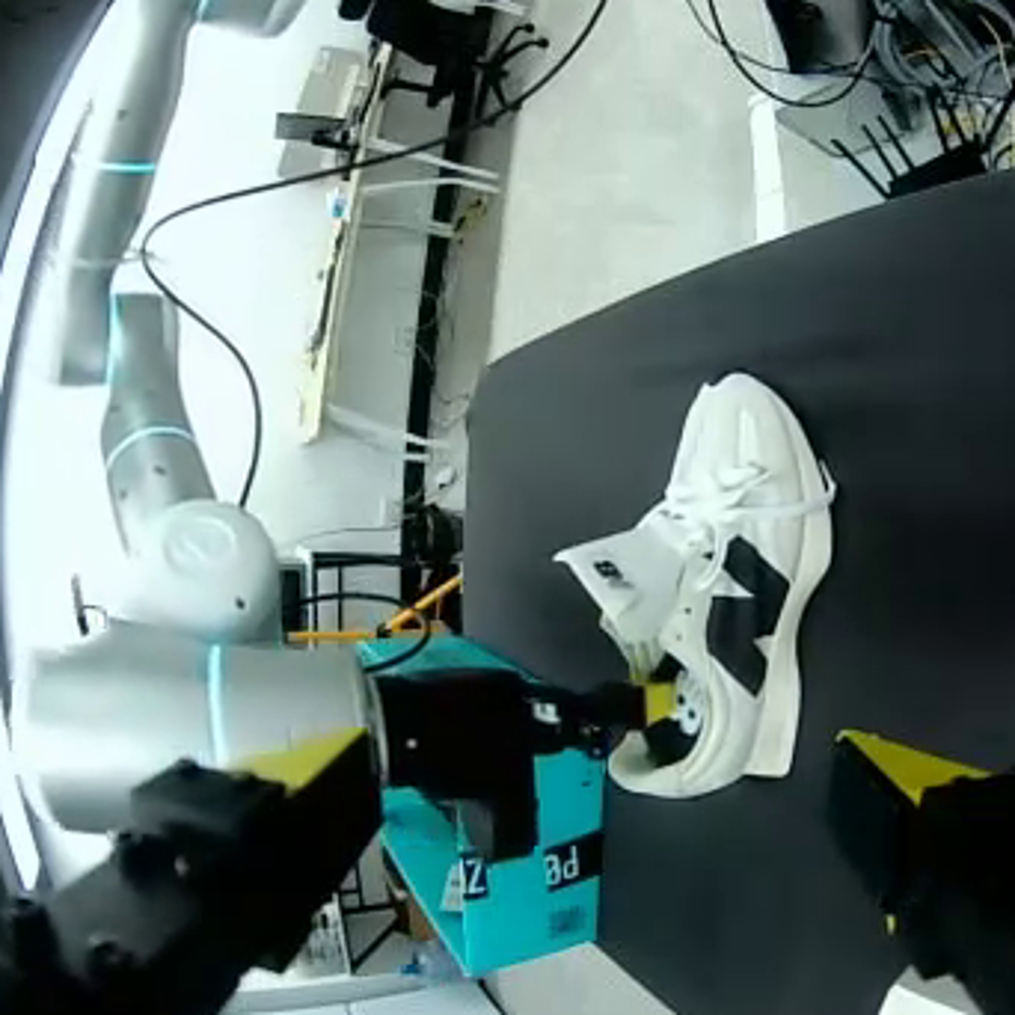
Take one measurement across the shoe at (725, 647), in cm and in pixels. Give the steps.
Real span ≈ 23.0 cm
Edges: (677, 453), (757, 772)
Span in the image = √((757 − 677)² + (772 − 453)²) = 329 px
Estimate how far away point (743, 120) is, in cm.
145.8
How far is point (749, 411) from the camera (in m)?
0.394
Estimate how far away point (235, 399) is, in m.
2.804
